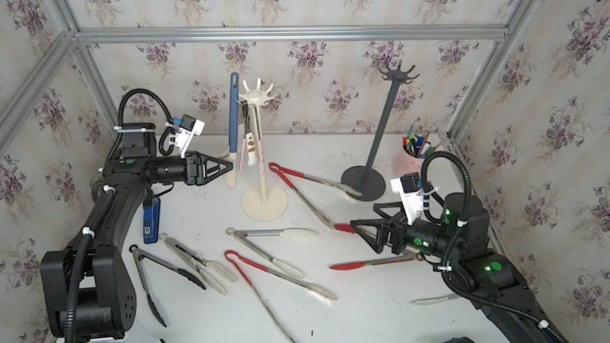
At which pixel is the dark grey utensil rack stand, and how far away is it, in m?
(364, 183), 1.085 m
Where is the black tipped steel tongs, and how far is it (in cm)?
(140, 252), 92.7 cm
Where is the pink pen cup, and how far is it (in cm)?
(414, 145), 104.6 cm
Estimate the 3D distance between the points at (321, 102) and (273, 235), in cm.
49.0
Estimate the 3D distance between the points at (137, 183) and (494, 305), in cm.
59.1
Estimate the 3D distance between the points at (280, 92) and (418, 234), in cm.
68.4
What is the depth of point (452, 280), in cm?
57.1
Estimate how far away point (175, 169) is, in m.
0.722
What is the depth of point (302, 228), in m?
0.985
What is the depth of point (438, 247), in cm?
61.4
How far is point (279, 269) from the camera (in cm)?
91.2
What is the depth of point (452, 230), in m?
0.580
